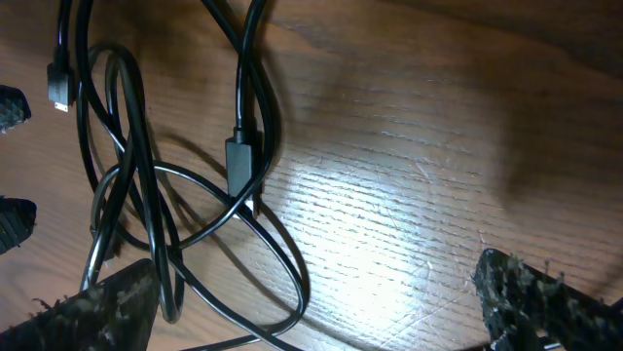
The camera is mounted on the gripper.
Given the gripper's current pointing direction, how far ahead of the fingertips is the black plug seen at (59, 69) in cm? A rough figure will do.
9 centimetres
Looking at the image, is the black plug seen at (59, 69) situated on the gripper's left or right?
left
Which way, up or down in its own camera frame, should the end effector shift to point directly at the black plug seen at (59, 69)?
up
